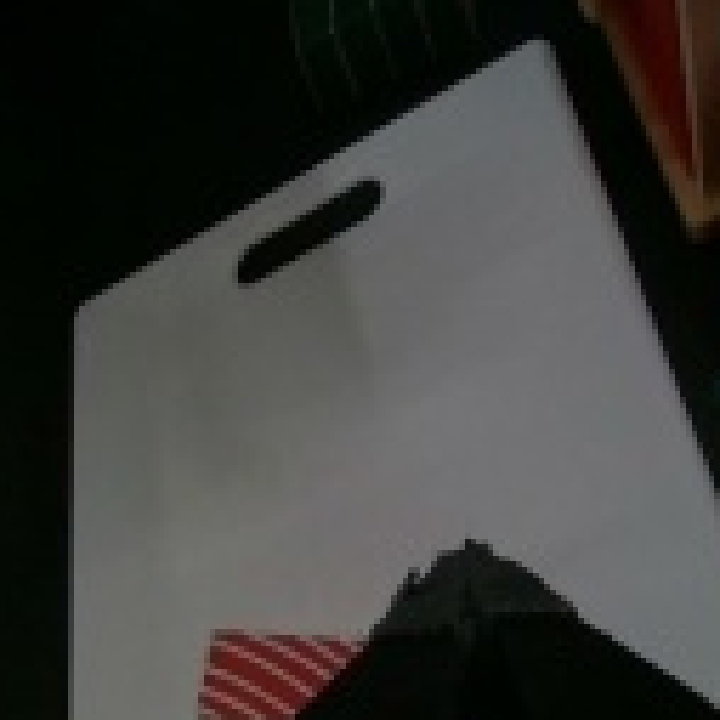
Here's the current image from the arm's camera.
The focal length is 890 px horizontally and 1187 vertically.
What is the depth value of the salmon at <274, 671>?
345 millimetres

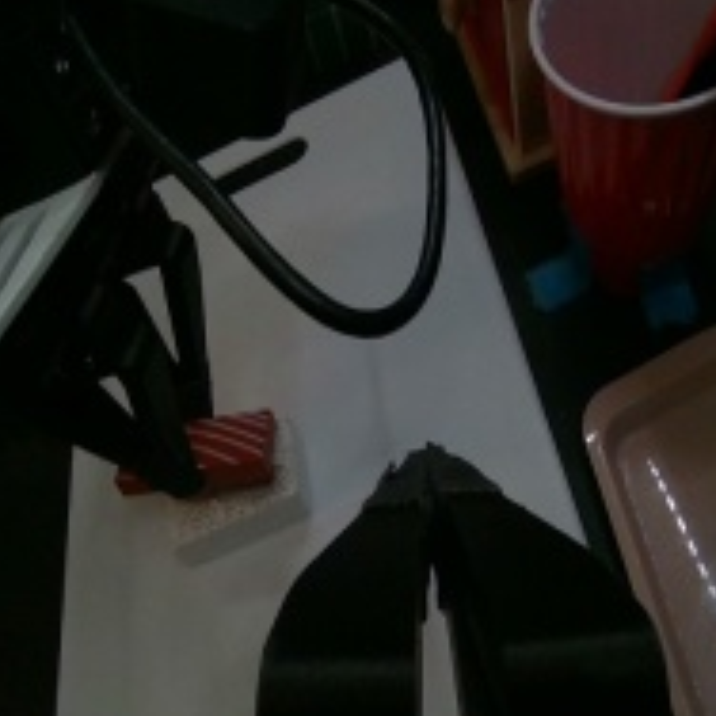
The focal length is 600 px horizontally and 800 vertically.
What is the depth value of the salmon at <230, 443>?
314 millimetres

